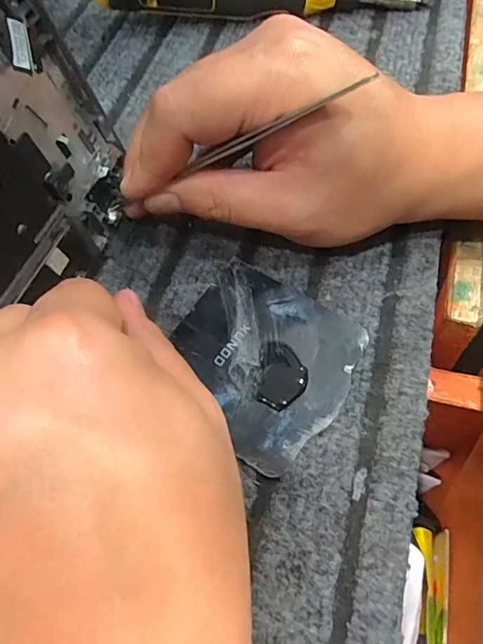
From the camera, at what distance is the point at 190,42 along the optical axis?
330 millimetres

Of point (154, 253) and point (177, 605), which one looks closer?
point (177, 605)

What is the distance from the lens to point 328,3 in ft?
1.076

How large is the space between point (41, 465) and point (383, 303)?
0.551 ft

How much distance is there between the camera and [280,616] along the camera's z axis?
16.7 centimetres

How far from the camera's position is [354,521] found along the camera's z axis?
18.1 cm

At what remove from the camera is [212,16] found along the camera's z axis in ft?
1.079

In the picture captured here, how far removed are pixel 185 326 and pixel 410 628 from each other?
0.546 ft

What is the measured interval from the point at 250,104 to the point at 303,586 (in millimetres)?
173

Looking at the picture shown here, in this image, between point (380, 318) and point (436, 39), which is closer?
point (380, 318)

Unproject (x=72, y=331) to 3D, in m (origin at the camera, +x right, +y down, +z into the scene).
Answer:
(-0.039, 0.002, 0.114)

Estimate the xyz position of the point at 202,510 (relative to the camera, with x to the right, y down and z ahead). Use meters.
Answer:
(-0.009, 0.044, 0.115)

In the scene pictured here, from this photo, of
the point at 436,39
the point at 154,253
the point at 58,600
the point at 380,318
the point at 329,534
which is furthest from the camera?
the point at 436,39

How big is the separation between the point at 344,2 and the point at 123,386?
33.4cm

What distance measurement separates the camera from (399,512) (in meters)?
0.181

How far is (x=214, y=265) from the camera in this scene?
0.239 metres

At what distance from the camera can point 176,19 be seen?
1.097 ft

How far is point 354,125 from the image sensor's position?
182 millimetres

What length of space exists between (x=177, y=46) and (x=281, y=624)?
337 mm

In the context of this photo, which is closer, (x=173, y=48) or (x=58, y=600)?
(x=58, y=600)

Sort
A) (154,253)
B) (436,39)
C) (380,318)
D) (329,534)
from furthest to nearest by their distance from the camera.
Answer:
(436,39) > (154,253) > (380,318) > (329,534)

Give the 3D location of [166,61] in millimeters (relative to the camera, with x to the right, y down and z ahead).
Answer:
(-50, -173, 322)

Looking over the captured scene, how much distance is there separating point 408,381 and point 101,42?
0.997ft
